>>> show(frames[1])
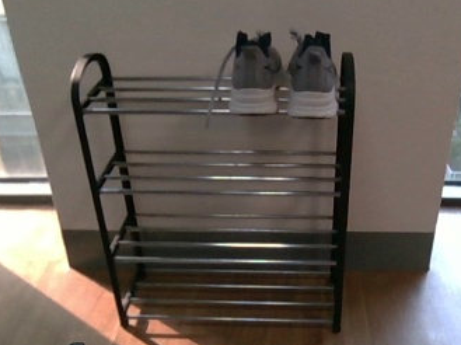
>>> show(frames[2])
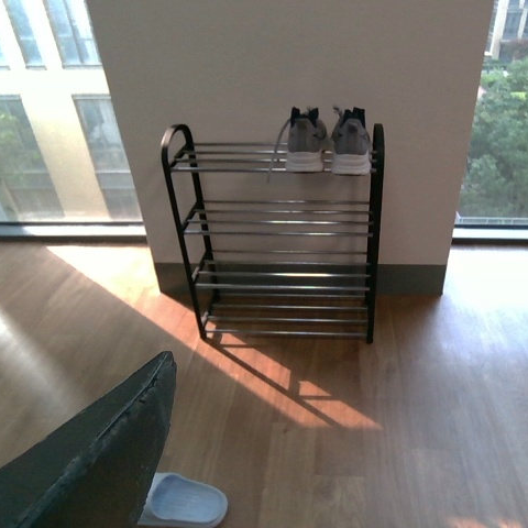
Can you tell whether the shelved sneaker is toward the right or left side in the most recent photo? right
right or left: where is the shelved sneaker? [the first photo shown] right
